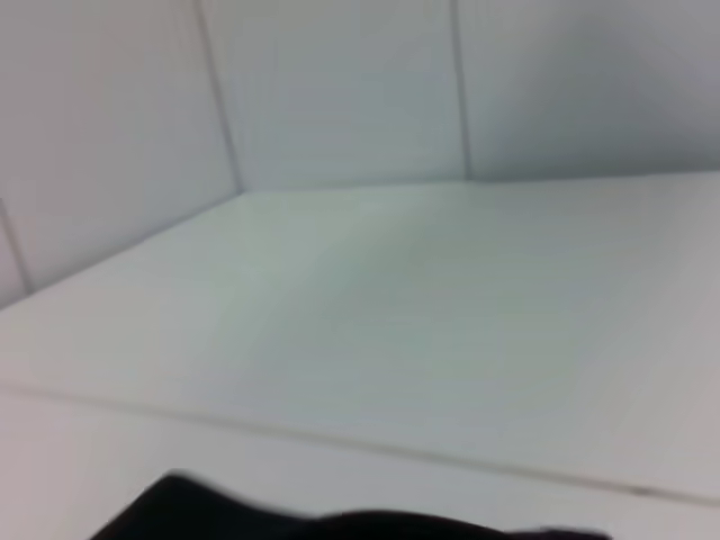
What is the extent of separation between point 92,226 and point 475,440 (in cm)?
71.1

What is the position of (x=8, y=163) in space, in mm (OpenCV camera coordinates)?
(-436, -131, 836)

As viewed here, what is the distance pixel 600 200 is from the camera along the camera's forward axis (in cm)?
76.7

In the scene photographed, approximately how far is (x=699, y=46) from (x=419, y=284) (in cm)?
41.9

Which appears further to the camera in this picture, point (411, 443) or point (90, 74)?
point (90, 74)

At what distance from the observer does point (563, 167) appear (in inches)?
34.65

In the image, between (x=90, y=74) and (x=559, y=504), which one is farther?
(x=90, y=74)

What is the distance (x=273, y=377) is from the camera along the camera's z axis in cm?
51.4

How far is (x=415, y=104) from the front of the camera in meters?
0.961

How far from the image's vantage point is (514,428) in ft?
1.299

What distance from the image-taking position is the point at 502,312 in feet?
1.786

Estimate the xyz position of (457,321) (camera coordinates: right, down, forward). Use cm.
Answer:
(7.2, 4.0, 54.5)

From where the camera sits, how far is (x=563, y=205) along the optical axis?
773 millimetres

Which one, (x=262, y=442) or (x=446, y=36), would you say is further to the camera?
(x=446, y=36)

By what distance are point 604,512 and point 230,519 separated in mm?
190

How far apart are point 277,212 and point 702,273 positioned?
615 millimetres

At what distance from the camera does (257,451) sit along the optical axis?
425mm

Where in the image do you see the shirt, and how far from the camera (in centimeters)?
(225, 512), 37.3 centimeters
